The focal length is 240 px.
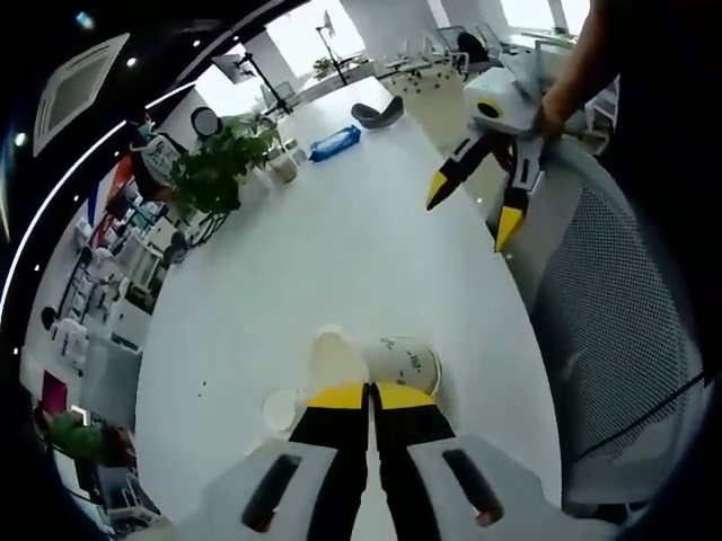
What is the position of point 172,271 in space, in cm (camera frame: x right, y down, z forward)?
(-90.3, -0.4, 83.7)

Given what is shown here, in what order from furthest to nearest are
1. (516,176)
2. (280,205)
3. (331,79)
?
(331,79) > (280,205) > (516,176)

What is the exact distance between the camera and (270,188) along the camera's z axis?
29.15 inches

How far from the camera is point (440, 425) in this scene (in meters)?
0.068

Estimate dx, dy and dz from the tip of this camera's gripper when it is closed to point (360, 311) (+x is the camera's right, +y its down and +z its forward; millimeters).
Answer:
(-8, 8, 225)

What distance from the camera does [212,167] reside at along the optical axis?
0.505 metres

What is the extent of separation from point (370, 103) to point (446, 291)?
0.985 metres

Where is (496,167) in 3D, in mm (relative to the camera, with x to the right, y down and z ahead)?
(975, -789, 1495)

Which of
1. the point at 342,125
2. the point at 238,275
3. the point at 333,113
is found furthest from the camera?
the point at 333,113

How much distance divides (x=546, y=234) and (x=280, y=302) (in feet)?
1.506

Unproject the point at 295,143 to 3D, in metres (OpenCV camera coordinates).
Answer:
(-0.240, -0.425, 0.688)

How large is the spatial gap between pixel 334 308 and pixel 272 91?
2.152m

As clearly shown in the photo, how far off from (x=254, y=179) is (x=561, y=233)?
80.2cm

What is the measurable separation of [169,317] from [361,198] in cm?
76.7

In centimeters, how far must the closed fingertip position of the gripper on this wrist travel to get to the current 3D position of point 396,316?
20.4

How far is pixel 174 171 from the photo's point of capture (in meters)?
0.518

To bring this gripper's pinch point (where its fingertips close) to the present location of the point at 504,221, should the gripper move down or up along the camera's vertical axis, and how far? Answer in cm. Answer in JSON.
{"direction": "up", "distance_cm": 10.1}

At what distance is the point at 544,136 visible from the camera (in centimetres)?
17.5

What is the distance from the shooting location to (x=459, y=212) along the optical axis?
0.373m

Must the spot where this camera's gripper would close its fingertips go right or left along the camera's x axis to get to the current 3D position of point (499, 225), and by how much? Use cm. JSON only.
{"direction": "right", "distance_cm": 13.5}

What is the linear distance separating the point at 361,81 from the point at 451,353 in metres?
1.819

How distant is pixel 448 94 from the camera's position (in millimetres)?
2442

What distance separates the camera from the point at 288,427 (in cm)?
20.4

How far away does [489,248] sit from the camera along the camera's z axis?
0.318m

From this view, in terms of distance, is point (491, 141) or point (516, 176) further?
point (491, 141)

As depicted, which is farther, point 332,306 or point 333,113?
point 333,113

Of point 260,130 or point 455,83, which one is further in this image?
point 455,83
